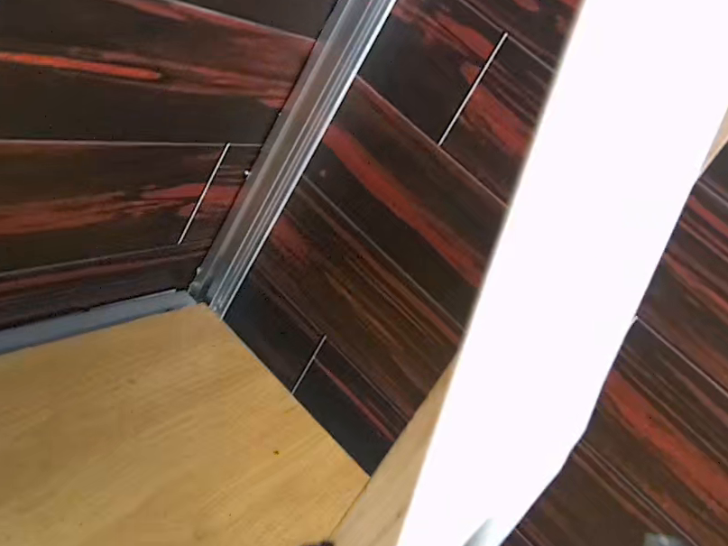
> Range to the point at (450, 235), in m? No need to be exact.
0.53
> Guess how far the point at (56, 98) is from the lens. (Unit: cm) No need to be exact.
41
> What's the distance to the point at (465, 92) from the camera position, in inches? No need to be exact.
20
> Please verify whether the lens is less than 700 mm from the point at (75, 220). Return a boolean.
True
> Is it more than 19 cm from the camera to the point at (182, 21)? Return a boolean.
True
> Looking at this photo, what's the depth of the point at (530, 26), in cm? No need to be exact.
46
